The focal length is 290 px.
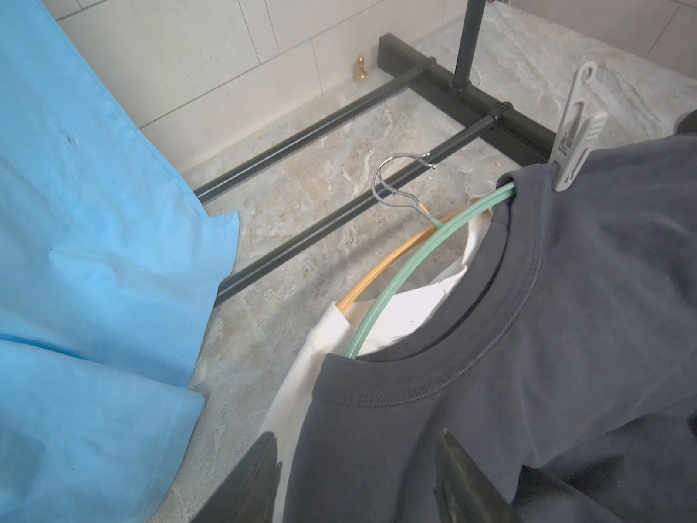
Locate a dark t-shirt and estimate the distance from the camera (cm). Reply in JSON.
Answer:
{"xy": [585, 339], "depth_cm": 16.1}

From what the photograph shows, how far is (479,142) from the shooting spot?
42.7 centimetres

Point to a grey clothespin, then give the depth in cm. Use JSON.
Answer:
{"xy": [577, 131], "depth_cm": 19.5}

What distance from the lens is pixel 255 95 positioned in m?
0.498

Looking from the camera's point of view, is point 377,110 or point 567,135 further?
point 377,110

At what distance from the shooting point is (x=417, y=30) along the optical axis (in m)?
0.589

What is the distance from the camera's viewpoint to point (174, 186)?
364 mm

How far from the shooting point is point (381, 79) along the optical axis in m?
0.537

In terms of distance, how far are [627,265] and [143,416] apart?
1.282ft

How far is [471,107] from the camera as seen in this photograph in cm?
42.6

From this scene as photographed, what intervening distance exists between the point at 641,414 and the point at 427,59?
1.625 feet

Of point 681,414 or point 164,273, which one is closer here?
point 681,414

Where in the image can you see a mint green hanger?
(413, 267)

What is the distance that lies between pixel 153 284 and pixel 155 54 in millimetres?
292

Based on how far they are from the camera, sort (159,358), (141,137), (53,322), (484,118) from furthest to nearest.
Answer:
(484,118)
(141,137)
(159,358)
(53,322)

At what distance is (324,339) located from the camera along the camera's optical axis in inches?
7.57

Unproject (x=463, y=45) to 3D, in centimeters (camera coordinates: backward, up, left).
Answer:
(-39.5, 26.7, -15.3)

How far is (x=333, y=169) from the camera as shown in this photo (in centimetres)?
43.9

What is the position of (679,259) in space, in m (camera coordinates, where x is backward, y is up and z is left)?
(-0.171, 0.001, -0.202)

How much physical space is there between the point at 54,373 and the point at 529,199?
1.230 ft
